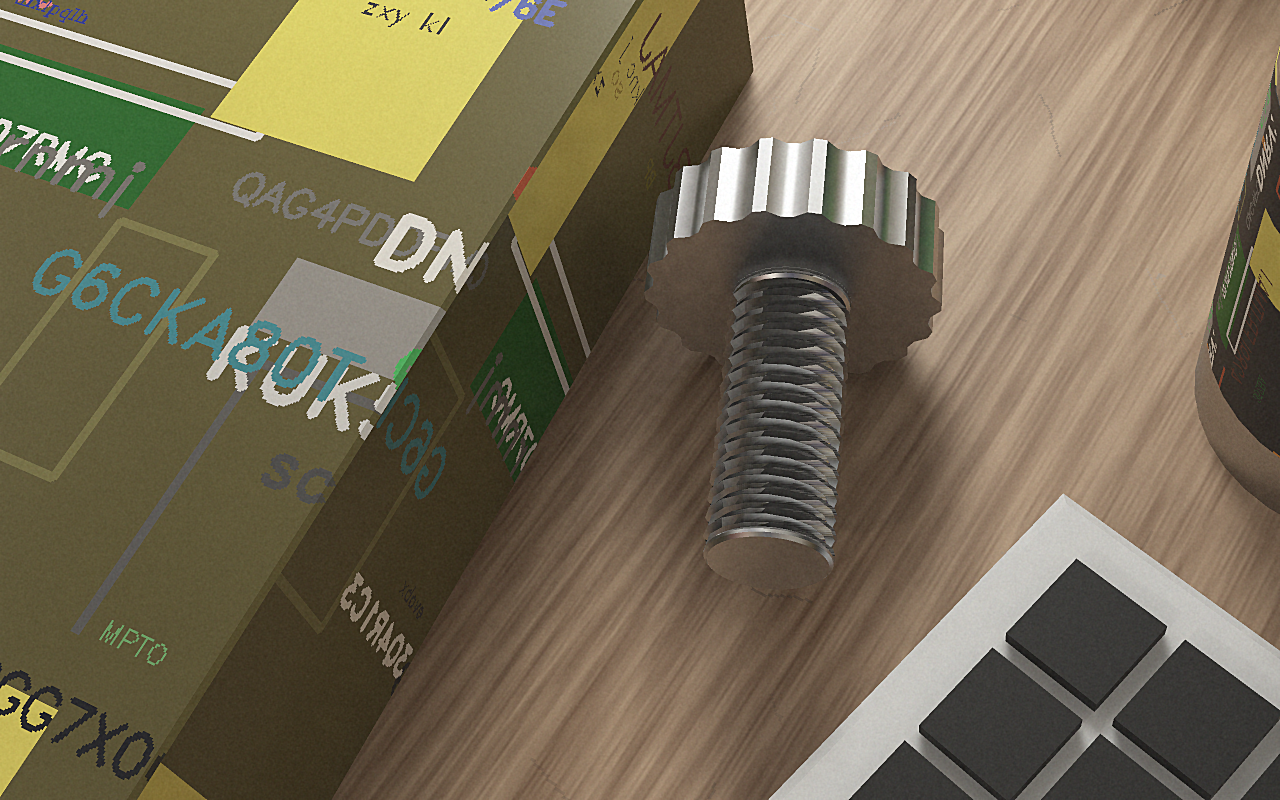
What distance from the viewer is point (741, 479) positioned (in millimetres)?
236

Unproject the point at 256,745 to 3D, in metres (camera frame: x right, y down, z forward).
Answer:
(-0.054, 0.049, 0.226)

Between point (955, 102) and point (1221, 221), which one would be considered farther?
point (955, 102)

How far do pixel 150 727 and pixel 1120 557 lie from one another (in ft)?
0.459

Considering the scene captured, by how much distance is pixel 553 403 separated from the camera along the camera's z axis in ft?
0.923

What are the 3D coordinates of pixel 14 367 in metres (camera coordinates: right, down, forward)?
(-0.094, -0.005, 0.241)

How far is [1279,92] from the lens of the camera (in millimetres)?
203

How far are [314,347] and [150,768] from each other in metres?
0.064

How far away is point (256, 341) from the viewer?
237mm

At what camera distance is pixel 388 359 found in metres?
0.232

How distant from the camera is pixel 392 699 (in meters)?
0.261

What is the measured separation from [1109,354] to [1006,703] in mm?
74

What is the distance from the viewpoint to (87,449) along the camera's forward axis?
0.232 metres

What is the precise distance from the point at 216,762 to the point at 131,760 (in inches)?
0.59

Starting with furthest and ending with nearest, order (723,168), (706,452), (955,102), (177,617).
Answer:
(955,102), (706,452), (723,168), (177,617)

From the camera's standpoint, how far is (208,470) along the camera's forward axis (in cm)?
22.6

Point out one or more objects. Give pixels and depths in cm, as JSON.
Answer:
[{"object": "bolt", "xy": [792, 319], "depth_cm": 24.9}]

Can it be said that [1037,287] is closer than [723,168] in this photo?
No
